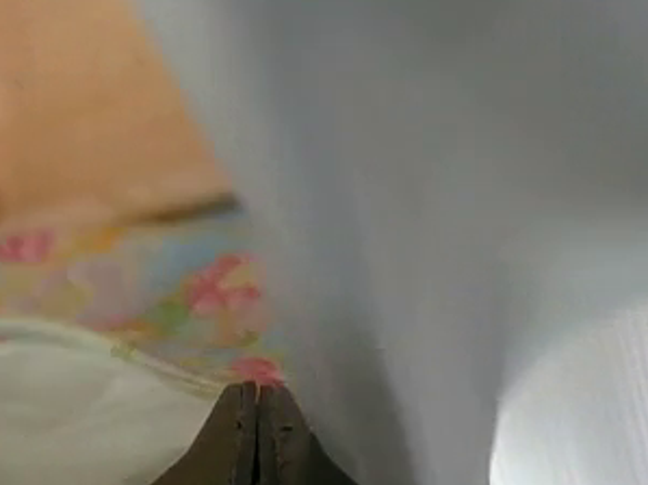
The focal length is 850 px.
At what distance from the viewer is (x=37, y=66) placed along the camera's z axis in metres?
0.45

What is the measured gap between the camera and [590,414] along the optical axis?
1.222 feet

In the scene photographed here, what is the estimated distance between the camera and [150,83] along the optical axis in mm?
435

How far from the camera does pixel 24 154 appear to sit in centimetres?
44.6

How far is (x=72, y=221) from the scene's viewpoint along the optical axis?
41.8cm

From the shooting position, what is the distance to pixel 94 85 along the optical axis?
0.44 meters

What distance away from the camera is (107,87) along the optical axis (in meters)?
0.44

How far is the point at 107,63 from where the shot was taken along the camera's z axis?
1.451 ft

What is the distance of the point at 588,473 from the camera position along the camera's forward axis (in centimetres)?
37.0
